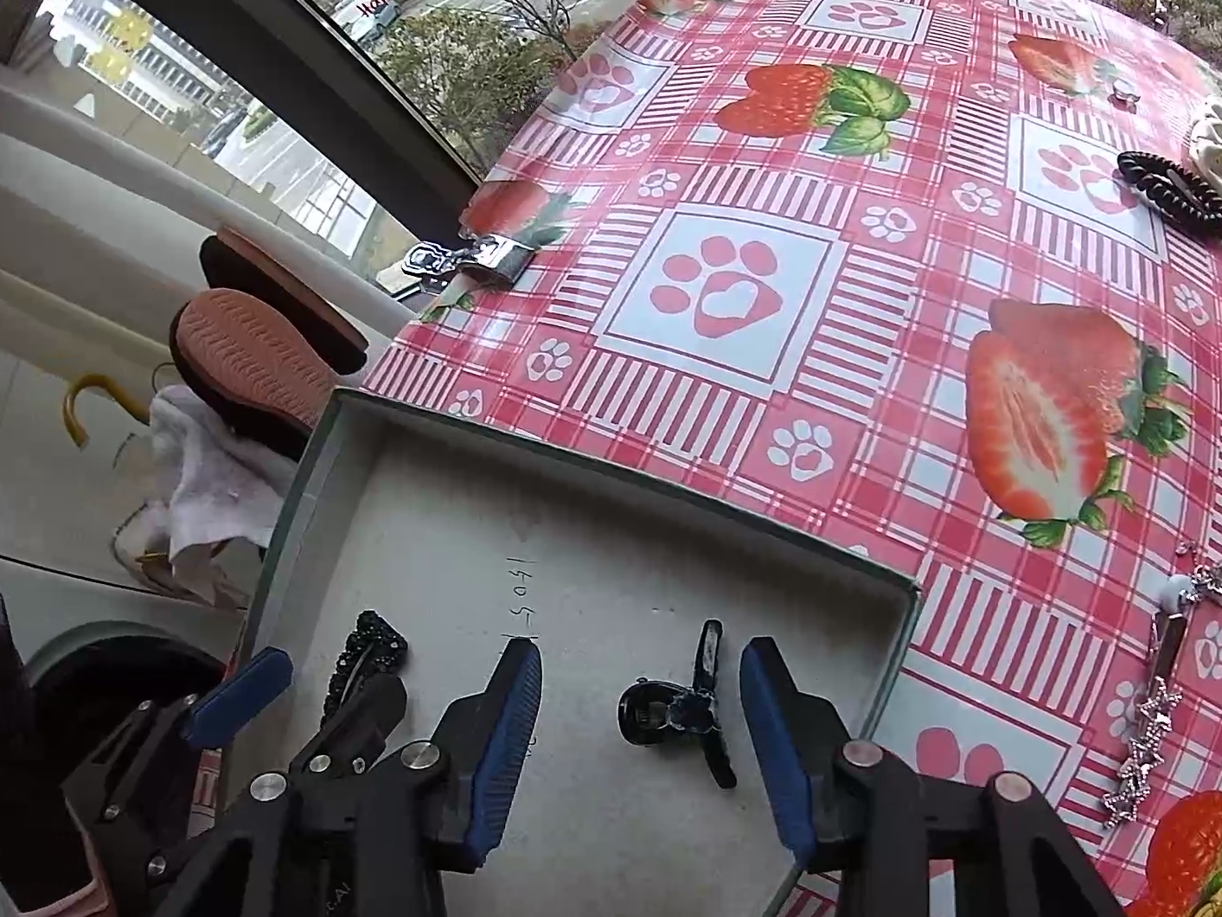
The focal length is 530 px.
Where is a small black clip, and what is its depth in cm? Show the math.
Pixel: (654, 708)
Edges: (617, 713), (715, 704)
Apparent span = √((715 - 617)² + (713 - 704)²) = 98 px
Real span ≈ 2.4 cm
Depth = focal length × real span / apparent span = 530 × 2.4 / 98 = 13.0 cm
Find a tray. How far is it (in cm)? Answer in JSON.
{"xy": [630, 883], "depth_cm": 13.3}
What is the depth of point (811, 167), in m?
0.172
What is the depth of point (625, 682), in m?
0.149
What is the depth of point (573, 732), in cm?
15.0
